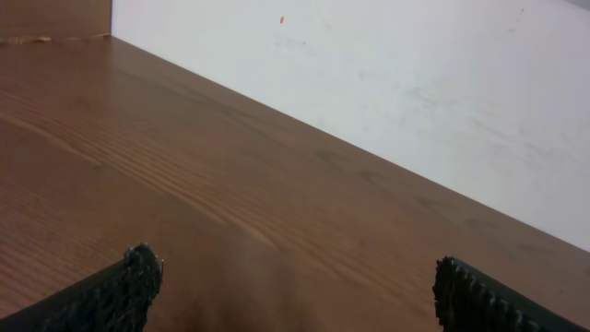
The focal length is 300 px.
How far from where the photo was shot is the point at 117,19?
595 millimetres

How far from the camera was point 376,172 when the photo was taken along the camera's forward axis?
1.787ft

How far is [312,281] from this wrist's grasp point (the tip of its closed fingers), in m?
0.221

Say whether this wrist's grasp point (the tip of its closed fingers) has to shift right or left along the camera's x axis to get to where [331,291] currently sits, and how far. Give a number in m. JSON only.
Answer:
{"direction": "right", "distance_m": 0.034}

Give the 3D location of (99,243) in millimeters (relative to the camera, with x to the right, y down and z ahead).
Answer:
(-168, 65, 250)

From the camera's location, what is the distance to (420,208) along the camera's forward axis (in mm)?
496

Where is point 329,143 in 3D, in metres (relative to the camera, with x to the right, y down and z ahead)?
(0.059, -0.044, 0.571)

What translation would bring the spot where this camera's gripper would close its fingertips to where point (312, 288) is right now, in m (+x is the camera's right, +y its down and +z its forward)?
(0.015, 0.086, 0.198)

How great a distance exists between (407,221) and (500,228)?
0.743 ft

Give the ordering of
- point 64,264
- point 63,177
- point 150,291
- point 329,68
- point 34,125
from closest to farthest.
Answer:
point 150,291 → point 64,264 → point 63,177 → point 34,125 → point 329,68

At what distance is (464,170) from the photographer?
57.4 centimetres

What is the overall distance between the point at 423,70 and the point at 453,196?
24.7cm

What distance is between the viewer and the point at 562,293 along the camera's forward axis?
0.445 m

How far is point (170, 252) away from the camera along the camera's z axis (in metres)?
0.268

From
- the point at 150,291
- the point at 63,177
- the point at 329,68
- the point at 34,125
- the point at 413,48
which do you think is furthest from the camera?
the point at 329,68

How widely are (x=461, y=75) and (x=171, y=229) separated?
0.503 meters

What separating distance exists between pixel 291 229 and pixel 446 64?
0.389m

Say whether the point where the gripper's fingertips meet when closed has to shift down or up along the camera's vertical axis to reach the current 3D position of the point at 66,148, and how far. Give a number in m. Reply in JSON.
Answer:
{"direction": "up", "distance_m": 0.054}

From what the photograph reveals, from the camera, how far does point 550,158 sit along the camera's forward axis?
0.533 meters

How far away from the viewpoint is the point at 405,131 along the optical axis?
56.7cm

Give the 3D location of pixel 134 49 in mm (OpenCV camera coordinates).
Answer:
(-331, -236, 599)

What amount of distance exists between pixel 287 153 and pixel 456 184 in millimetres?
353

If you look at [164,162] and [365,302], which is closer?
[365,302]

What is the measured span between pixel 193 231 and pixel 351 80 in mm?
391

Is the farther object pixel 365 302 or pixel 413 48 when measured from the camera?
pixel 413 48

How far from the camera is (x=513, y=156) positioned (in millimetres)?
543

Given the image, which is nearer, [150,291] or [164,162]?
[150,291]
